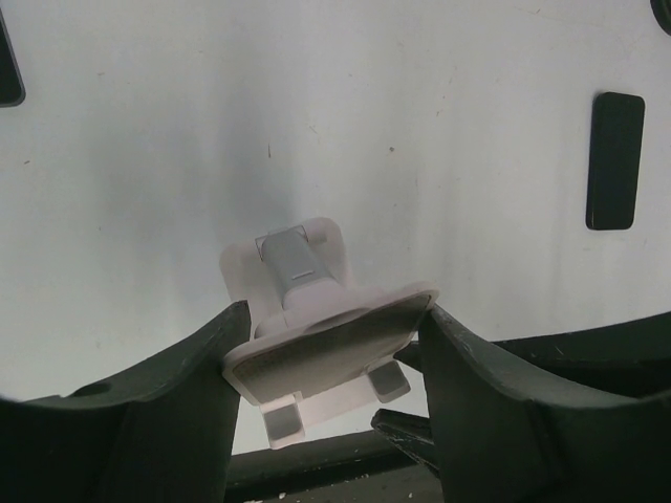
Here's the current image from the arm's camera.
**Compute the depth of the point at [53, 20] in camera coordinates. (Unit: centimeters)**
24.9 centimetres

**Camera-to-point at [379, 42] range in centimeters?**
33.3 centimetres

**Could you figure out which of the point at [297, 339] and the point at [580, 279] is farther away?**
the point at [580, 279]

